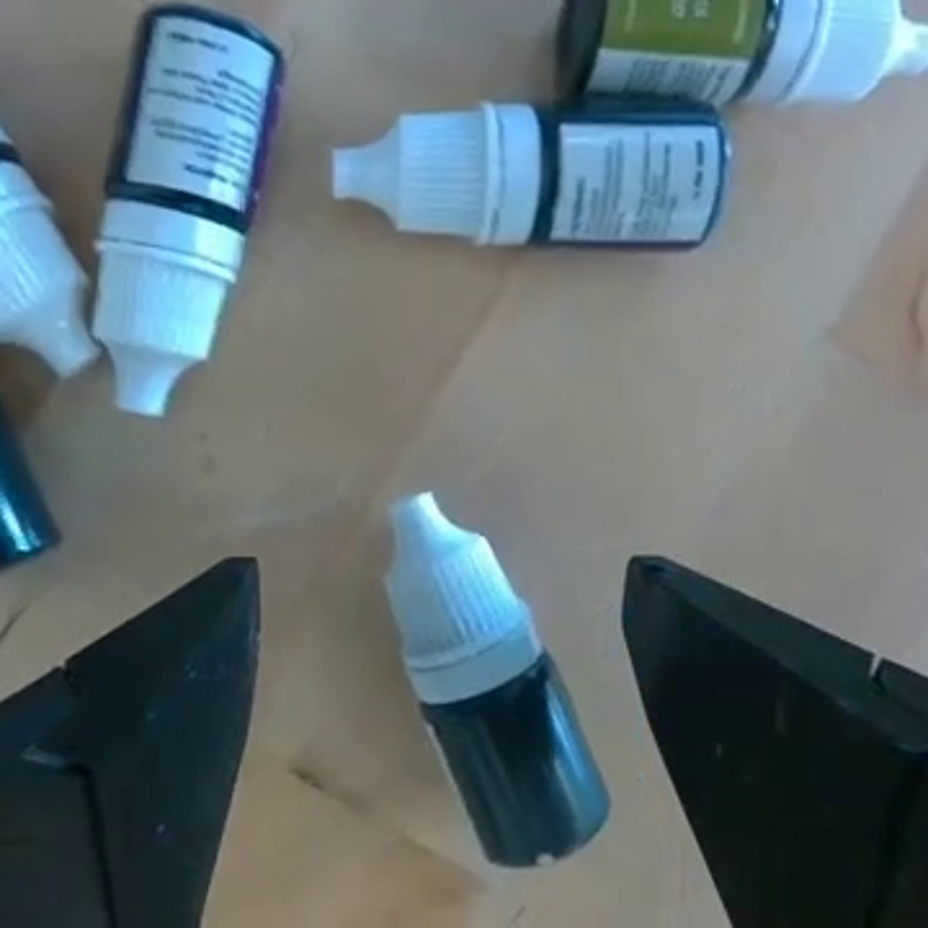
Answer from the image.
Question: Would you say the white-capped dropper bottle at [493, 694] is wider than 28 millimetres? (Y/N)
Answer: N.

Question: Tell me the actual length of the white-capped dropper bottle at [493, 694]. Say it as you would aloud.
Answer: Fifty millimetres.

